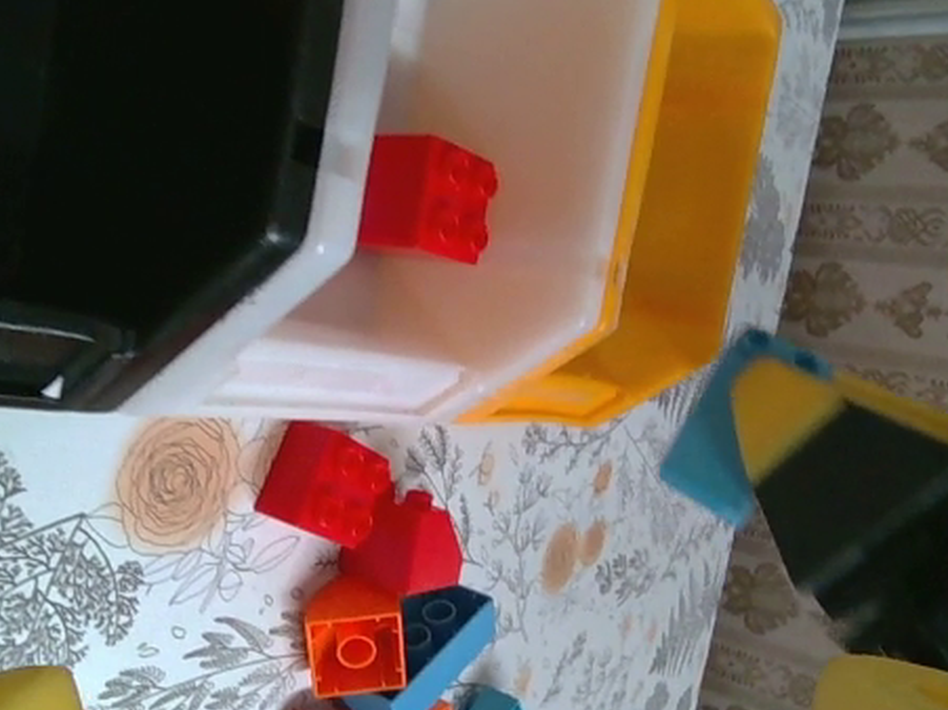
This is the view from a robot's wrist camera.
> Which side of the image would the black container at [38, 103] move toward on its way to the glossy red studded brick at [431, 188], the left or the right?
Right
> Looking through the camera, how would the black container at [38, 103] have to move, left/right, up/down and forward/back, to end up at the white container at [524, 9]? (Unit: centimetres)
Right by 11.3 centimeters, then up by 5.6 centimeters, then forward by 7.5 centimeters
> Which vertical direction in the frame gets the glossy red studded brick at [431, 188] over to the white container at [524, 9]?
Up
